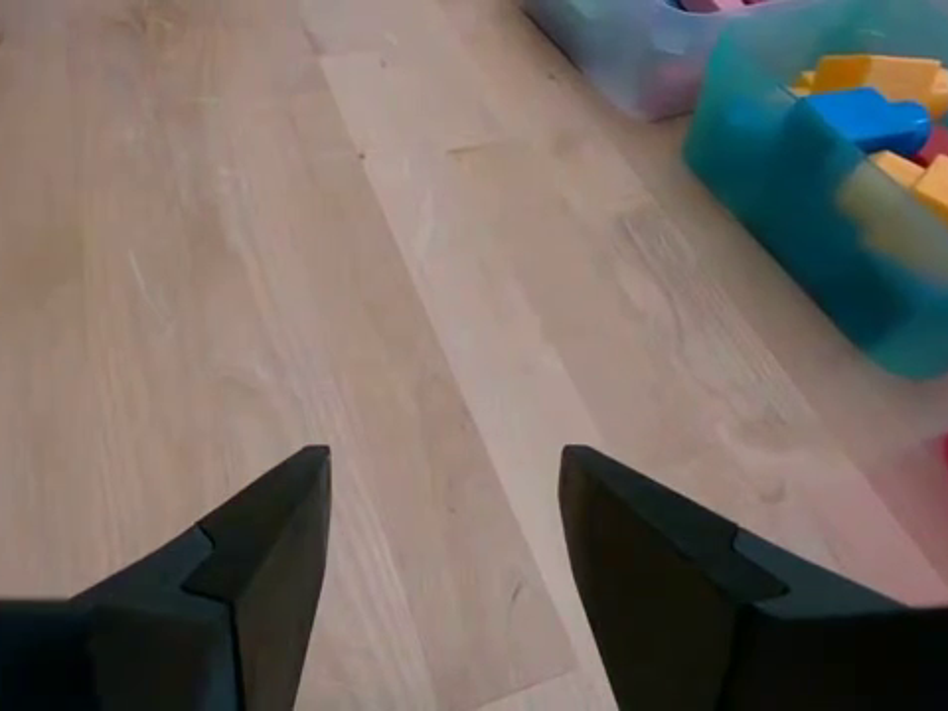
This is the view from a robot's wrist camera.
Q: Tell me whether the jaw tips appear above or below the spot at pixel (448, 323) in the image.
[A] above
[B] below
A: B
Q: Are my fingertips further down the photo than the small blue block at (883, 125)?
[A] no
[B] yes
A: B
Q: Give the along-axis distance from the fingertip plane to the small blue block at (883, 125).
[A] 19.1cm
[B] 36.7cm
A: A
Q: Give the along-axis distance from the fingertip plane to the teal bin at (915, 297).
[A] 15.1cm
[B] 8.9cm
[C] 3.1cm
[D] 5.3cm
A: A
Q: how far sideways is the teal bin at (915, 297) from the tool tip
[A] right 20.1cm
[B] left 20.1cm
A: A
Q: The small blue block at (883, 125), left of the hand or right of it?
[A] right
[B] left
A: A
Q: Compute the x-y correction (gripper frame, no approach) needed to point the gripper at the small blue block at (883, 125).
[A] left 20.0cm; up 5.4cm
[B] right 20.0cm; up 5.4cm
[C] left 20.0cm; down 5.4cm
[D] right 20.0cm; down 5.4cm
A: B
